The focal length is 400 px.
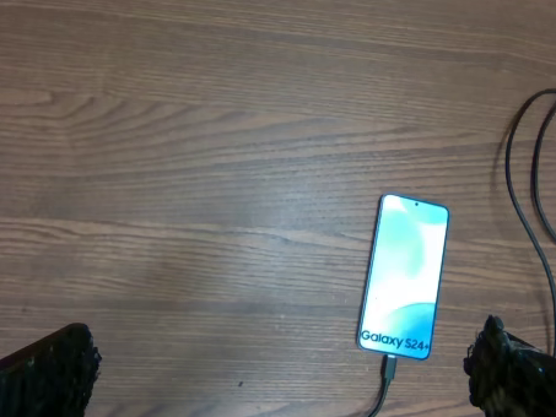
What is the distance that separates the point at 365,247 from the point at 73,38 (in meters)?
0.36

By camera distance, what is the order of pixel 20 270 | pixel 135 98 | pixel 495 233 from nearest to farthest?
1. pixel 20 270
2. pixel 135 98
3. pixel 495 233

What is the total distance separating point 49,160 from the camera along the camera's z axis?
381mm

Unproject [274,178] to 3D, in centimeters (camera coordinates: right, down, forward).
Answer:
(-0.3, -3.0, 40.4)

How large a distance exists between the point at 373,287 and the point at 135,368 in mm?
235

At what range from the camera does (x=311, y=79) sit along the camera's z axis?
42.4 cm

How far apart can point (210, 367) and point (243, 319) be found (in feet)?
0.17

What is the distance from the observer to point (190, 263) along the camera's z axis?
1.256 ft

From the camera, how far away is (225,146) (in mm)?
403

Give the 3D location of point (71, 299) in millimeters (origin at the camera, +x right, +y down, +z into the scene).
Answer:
(-187, 83, 366)

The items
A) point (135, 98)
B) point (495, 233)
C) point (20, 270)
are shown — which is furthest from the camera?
point (495, 233)

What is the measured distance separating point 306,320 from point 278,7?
1.090 feet

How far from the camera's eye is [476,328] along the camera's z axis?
407 millimetres

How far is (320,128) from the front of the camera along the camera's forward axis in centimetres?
41.8

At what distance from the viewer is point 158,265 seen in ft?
1.24

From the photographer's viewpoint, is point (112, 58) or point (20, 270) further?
point (112, 58)

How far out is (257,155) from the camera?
1.330ft

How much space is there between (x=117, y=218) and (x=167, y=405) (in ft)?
0.58

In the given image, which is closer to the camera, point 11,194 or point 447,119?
point 11,194

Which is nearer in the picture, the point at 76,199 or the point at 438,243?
the point at 76,199

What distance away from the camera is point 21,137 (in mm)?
381

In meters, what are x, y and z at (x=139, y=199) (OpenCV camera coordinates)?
(-0.132, -0.009, 0.386)

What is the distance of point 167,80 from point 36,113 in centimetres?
12.7
